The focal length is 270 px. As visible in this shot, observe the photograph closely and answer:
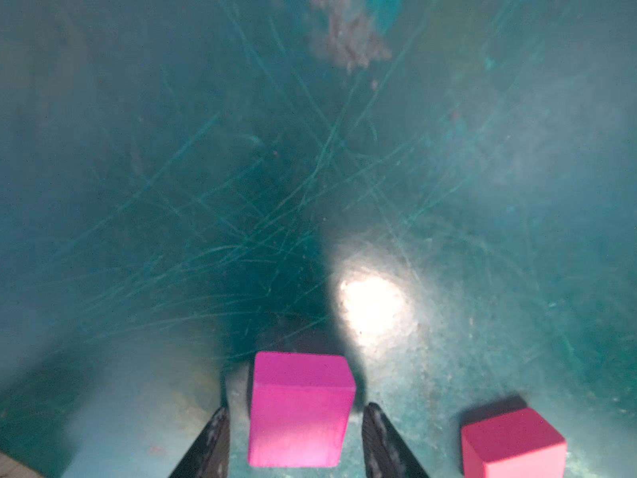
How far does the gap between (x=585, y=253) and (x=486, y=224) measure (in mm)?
37

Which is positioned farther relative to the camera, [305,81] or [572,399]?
[572,399]

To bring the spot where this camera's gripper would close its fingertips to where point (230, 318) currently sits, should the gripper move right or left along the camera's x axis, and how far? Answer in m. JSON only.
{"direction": "left", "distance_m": 0.019}

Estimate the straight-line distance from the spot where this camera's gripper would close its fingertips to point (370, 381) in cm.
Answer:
2.9

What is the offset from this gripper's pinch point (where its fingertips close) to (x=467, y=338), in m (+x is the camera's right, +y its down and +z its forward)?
(0.059, -0.027, 0.004)

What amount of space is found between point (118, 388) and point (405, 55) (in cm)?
11.9

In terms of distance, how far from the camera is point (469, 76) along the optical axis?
7.3cm

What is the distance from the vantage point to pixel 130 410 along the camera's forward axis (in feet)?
0.26

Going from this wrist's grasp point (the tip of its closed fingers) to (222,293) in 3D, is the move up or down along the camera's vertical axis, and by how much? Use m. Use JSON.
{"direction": "up", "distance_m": 0.044}

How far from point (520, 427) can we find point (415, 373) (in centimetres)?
4.7

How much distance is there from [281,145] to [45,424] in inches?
4.38

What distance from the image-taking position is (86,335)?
71mm

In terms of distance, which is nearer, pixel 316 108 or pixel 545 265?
pixel 316 108

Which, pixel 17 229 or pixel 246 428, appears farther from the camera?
pixel 246 428

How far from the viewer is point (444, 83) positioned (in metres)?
0.07

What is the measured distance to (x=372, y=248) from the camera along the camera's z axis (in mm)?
80

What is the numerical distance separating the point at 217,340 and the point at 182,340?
1.0 centimetres

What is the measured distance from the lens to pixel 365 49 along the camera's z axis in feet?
0.22

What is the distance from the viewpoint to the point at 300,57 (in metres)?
0.07

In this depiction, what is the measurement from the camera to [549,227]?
8.7 centimetres

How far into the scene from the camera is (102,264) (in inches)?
2.67

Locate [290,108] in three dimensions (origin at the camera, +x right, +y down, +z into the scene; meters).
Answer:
(-0.007, -0.029, 0.067)

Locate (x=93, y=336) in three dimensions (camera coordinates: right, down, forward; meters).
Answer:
(-0.066, 0.027, 0.072)

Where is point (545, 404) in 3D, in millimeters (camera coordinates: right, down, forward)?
(88, 60, 106)

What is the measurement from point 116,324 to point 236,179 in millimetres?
53
